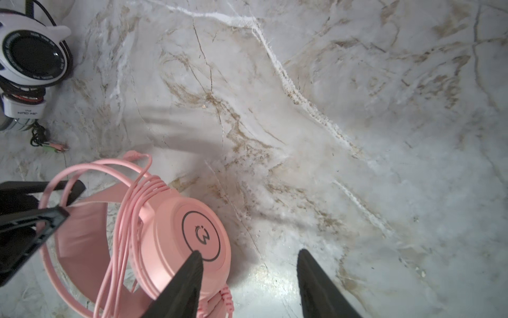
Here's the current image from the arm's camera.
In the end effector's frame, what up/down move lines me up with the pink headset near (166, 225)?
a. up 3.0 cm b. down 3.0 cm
b. down 3.0 cm
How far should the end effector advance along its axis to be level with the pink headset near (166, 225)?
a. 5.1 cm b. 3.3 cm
a. 5.1 cm
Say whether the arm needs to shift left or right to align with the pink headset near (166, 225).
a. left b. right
a. left
